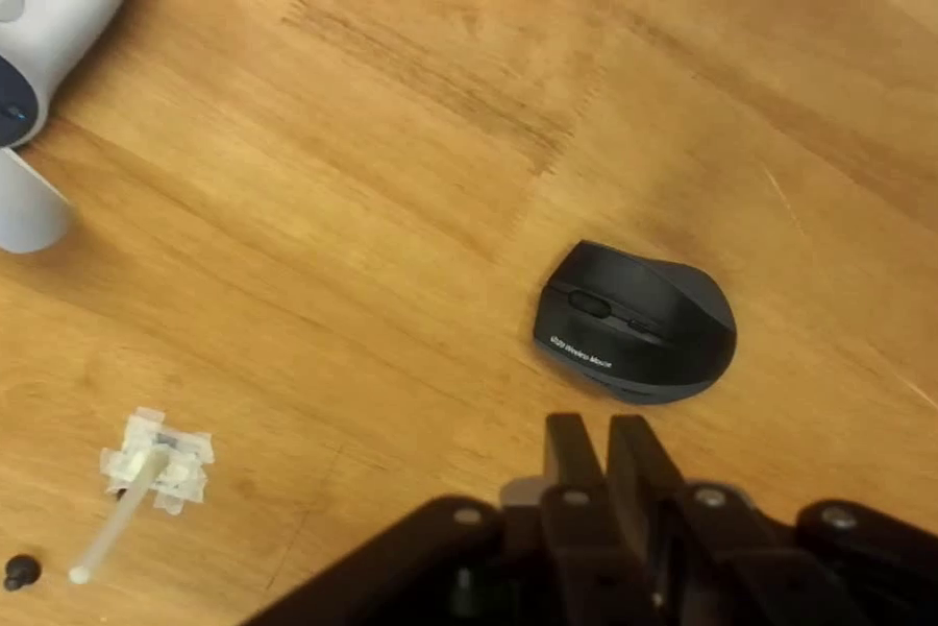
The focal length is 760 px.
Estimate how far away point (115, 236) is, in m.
0.34
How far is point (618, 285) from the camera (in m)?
0.35
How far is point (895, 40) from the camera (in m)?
0.37
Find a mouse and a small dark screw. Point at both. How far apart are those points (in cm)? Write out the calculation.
Mouse: pixel (633, 324), depth ≈ 34.8 cm
Small dark screw: pixel (21, 567), depth ≈ 35.9 cm
Offset across the image ≈ 30.6 cm
Depth offset = 35.9 - 34.8 = 1.1 cm
Straight-line distance = sqrt(offset across the image^2 + depth offset^2) = sqrt(30.6^2 + 1.1^2) = 30.6 cm
